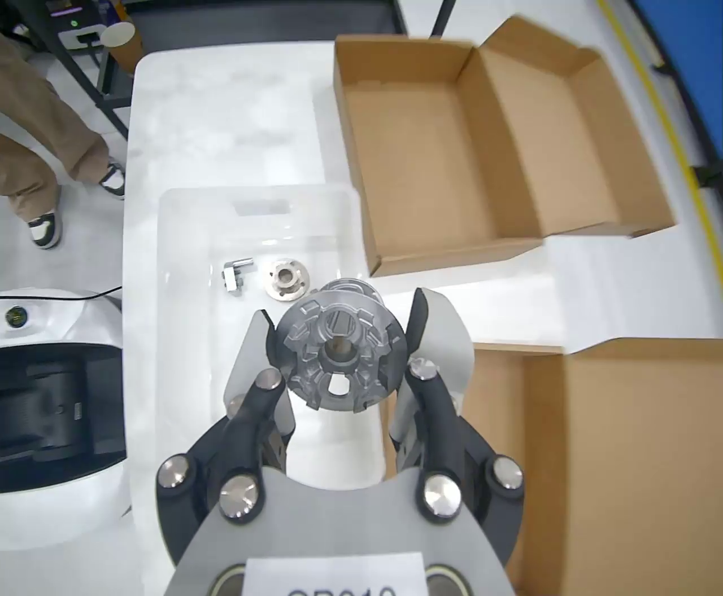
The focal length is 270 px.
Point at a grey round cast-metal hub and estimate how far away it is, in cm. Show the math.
Pixel: (340, 344)
Opposite edges: (308, 295), (373, 404)
Apparent size = sqrt((373 - 308)^2 + (404 - 295)^2) = 127 px
Real size ≈ 5.5 cm
Depth = focal length * real size / apparent size = 270 * 5.5 / 127 = 11.7 cm
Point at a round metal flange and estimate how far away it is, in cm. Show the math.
Pixel: (287, 278)
Opposite edges: (264, 279), (309, 279)
Apparent size = 309 - 264 = 45 px
Real size ≈ 5.8 cm
Depth = focal length * real size / apparent size = 270 * 5.8 / 45 = 34.8 cm
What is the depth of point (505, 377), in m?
0.35
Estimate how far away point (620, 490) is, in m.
0.26
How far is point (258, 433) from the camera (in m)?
0.07
